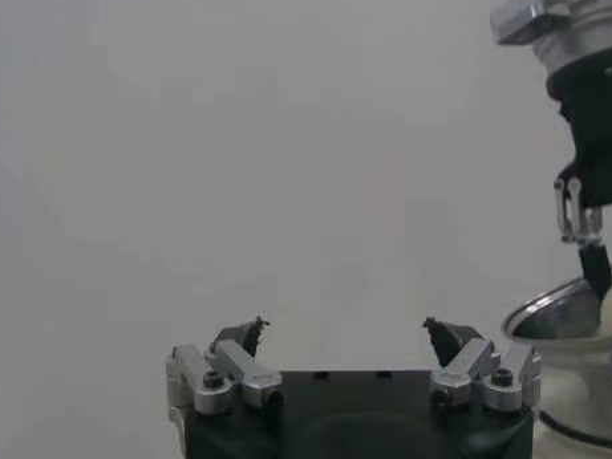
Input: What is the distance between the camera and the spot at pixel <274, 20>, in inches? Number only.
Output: 24.9
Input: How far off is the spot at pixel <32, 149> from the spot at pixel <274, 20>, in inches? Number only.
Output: 15.1
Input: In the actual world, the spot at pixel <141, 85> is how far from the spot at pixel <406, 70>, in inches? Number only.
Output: 15.0
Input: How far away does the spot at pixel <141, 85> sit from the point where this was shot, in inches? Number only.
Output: 24.3
